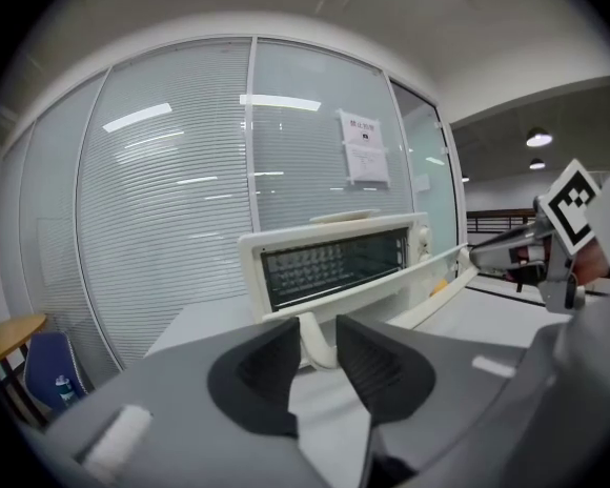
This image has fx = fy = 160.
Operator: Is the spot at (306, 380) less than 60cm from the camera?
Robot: Yep
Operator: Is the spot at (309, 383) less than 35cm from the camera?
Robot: Yep
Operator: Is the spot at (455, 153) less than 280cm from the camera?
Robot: Yep
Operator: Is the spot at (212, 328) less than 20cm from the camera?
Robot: Nope
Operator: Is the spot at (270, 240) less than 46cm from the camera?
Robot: Yep
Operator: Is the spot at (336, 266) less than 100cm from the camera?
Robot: Yep
